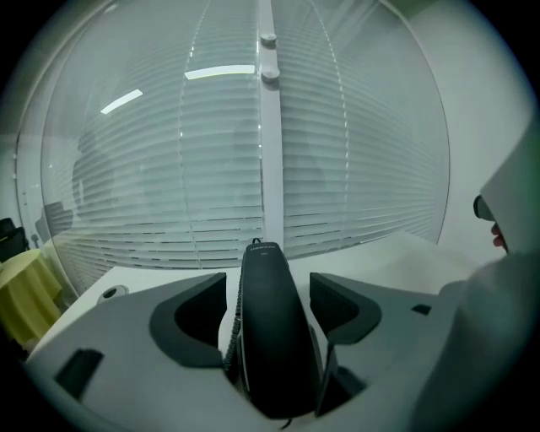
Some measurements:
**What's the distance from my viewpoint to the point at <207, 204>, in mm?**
I'd estimate 218 mm.

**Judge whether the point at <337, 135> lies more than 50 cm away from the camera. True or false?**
False.

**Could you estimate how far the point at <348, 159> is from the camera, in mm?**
Its depth is about 226 mm.

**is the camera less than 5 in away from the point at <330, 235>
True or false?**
False.

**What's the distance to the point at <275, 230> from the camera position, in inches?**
The camera is 8.8 in from the point at <275, 230>.

